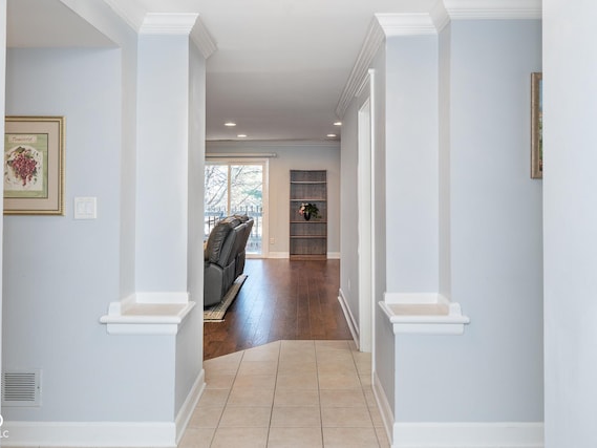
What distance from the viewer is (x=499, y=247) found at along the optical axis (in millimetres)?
2502

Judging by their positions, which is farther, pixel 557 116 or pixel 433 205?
pixel 433 205

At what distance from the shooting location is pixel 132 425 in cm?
246

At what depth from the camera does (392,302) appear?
8.98ft

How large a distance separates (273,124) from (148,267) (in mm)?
4825

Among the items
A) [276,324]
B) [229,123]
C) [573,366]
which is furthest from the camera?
[229,123]

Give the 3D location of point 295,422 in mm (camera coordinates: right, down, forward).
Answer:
(-18, 1089, 2727)

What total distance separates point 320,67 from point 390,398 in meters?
2.46

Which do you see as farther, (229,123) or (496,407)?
(229,123)

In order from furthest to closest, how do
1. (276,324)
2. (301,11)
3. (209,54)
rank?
(276,324)
(209,54)
(301,11)

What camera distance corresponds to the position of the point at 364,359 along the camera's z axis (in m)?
3.82

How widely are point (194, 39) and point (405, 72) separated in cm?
122

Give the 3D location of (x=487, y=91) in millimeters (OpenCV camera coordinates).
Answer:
(937, -657, 2489)

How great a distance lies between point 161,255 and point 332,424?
4.31 feet

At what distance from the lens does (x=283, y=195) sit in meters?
10.4

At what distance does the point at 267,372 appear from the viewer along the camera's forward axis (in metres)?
3.51

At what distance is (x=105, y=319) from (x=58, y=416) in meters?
0.55

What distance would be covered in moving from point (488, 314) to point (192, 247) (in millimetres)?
1650

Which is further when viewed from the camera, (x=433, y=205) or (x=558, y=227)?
(x=433, y=205)

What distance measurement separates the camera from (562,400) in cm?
127

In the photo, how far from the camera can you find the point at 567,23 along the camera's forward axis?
124cm

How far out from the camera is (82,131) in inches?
97.3

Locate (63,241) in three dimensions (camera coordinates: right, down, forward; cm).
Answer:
(-119, 9, 249)
